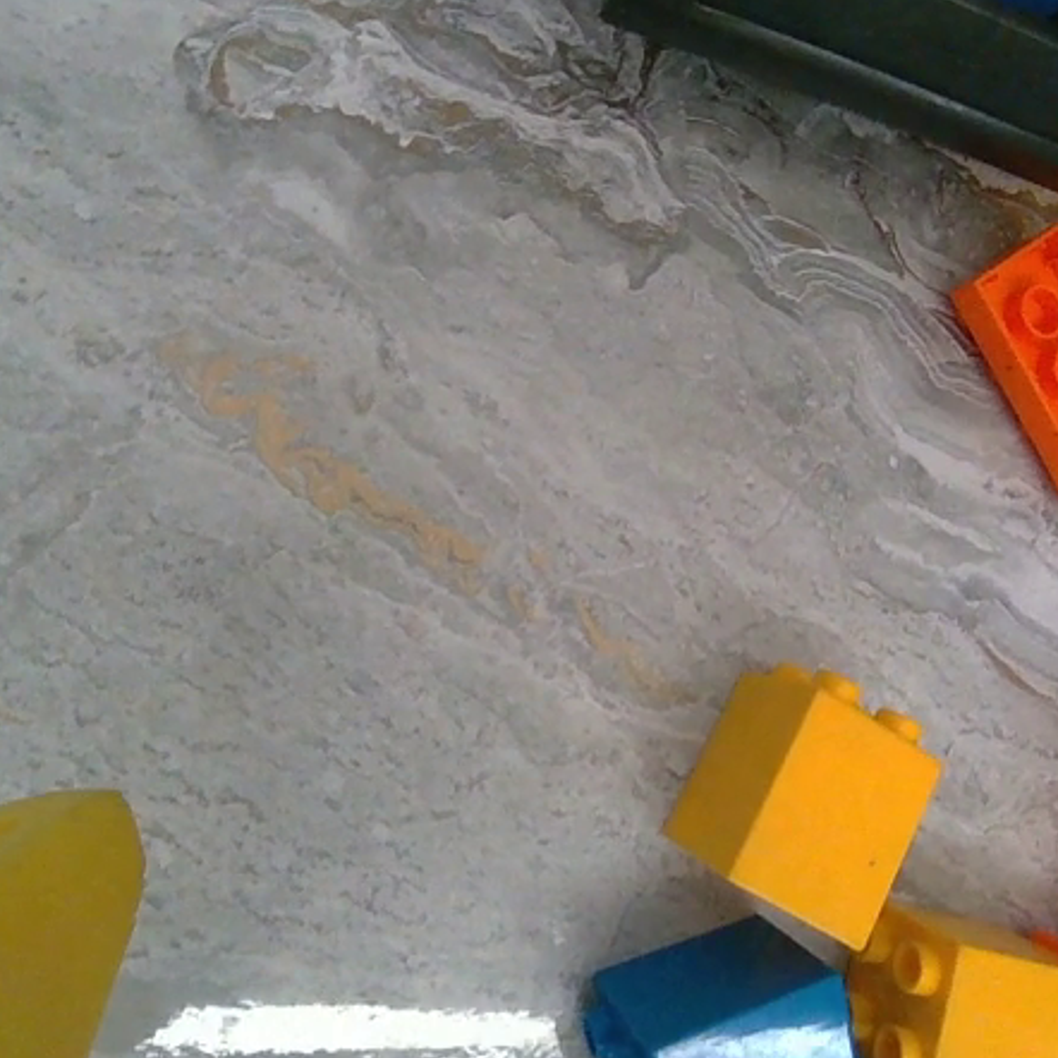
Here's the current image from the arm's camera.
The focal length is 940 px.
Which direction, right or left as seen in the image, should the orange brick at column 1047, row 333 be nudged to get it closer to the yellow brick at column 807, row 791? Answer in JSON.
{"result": "left"}

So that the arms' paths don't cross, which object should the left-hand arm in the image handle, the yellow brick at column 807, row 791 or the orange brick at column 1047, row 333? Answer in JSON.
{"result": "the yellow brick"}

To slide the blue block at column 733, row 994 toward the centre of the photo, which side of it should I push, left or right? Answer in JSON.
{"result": "right"}

